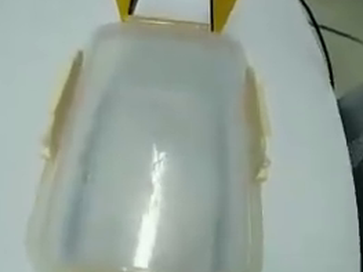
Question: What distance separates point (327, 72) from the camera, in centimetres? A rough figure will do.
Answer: 32

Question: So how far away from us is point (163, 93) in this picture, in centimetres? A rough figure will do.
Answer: 23

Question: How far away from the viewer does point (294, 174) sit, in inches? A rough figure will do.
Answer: 9

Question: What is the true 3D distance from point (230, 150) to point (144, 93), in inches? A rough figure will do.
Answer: 3

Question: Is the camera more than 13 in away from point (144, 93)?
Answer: No

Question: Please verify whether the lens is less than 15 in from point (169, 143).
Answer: Yes

